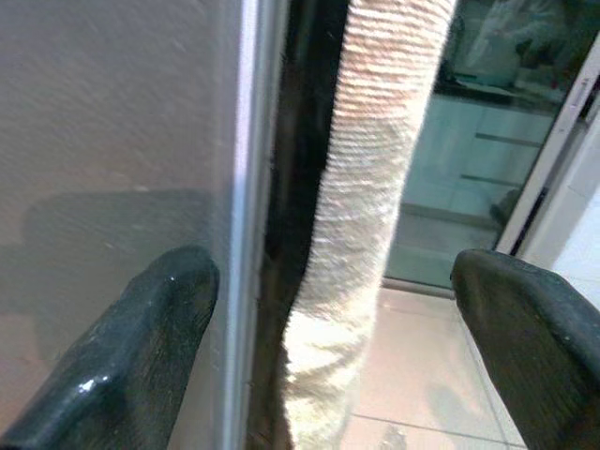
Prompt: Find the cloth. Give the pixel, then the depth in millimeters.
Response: x=365, y=234, 102 millimetres

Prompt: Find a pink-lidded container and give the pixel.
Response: no pink-lidded container in this image

